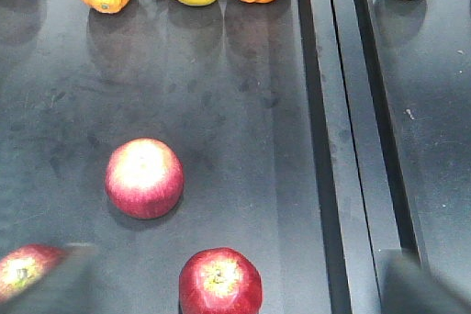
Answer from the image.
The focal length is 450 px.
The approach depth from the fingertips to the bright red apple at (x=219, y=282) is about 214 millimetres.
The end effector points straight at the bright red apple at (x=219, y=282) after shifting 17 millimetres to the left and 153 millimetres down.
